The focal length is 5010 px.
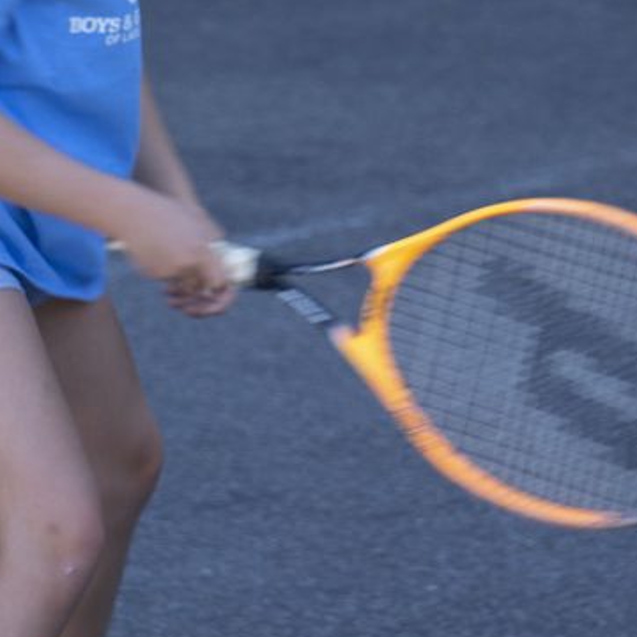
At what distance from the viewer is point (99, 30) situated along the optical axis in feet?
20.5

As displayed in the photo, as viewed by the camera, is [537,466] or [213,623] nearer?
[537,466]

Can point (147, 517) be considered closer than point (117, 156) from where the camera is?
No

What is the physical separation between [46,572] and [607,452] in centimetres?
98

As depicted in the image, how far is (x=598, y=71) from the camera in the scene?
55.6 ft

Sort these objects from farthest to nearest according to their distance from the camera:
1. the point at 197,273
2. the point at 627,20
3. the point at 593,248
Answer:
the point at 627,20
the point at 593,248
the point at 197,273

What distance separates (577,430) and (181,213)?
1121 millimetres

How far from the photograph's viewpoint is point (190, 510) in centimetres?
970

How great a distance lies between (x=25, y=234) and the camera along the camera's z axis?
6.45 m

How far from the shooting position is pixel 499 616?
858 cm

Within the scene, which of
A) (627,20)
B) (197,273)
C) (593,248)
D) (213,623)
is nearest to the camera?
(197,273)

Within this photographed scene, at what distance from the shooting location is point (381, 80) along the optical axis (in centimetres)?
1695

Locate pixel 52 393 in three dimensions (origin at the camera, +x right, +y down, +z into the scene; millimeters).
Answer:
(-330, 93, 6208)

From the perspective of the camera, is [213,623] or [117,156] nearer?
[117,156]

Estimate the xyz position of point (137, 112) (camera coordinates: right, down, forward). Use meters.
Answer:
(-0.24, -0.27, 6.50)

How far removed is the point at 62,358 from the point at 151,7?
1330 centimetres

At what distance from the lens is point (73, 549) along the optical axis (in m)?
6.14

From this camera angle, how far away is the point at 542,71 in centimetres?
1702

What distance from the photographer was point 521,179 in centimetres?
1419

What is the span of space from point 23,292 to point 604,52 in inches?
444

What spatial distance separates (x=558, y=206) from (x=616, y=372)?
518 mm

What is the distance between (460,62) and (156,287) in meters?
4.81

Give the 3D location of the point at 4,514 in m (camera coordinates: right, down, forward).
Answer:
(-0.38, 0.24, 6.13)
